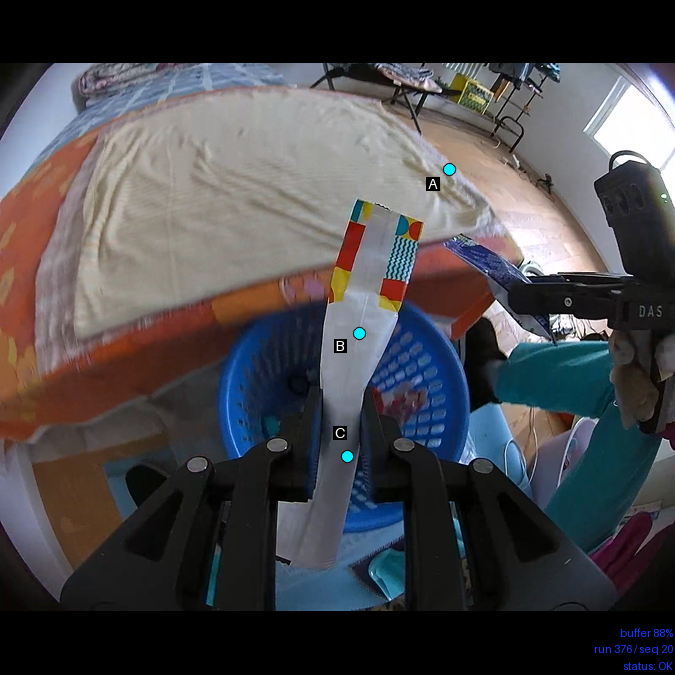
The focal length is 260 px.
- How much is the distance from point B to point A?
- About 44.2 centimeters apart.
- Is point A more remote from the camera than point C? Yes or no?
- Yes
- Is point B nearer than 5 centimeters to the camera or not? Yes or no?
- No
